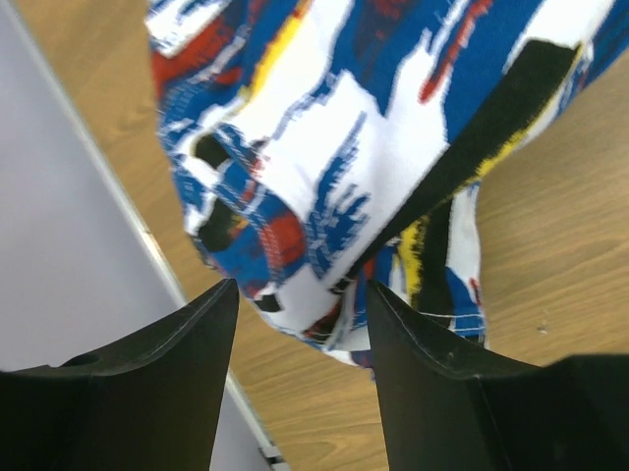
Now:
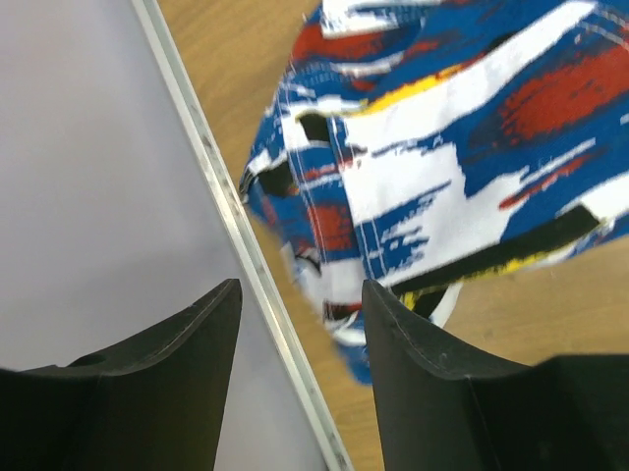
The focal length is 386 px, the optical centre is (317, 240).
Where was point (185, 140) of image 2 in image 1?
[52, 102]
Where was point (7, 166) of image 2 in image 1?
out of view
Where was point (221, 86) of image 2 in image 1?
[58, 31]
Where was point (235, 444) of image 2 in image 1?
hidden
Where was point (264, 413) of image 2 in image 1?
hidden
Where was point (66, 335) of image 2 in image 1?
out of view
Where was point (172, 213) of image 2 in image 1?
[33, 175]
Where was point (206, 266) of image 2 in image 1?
[83, 229]
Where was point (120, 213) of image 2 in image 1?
out of view
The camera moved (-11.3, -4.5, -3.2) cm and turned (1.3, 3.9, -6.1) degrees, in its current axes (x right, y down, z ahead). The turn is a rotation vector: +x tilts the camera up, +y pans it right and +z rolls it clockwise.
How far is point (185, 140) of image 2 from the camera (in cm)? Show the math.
Match in image 1: (52, 102)
Lens distortion: small
With the camera's turn undone = (52, 102) rotated by (-1.3, -3.9, 6.1) degrees = (31, 75)
Parallax in x = 31 - 185 = -154 px
Pixels from centre = 31 - 317 = -286 px
Depth = (focal length × move right - pixels from centre × move ahead) / parallax = (386 × (-11.3) - (-286) × (-3.2)) / (-154) = (-4361.8 - 915.2) / (-154) = -5277 / (-154) = 34.3 cm
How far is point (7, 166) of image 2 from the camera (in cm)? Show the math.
Match in image 1: out of view, so can't triangulate
Depth by eye ≈ 20.5 cm
